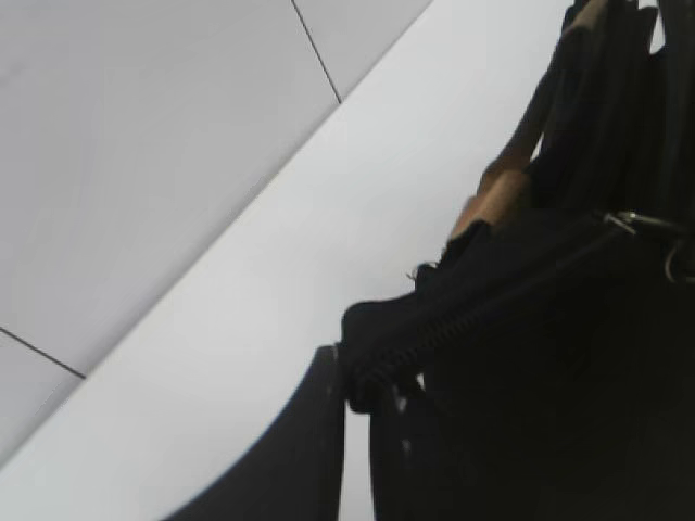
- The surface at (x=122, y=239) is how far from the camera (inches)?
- Roughly 19.4in.
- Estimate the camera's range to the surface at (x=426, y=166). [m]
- It's about 0.464m away.
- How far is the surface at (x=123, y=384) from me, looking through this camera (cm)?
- 43.8cm, roughly.
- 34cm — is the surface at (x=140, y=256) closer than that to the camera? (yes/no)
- No.
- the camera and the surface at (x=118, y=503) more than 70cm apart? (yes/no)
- No.
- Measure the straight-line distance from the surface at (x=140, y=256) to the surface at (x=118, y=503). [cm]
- Roughly 22.0cm.
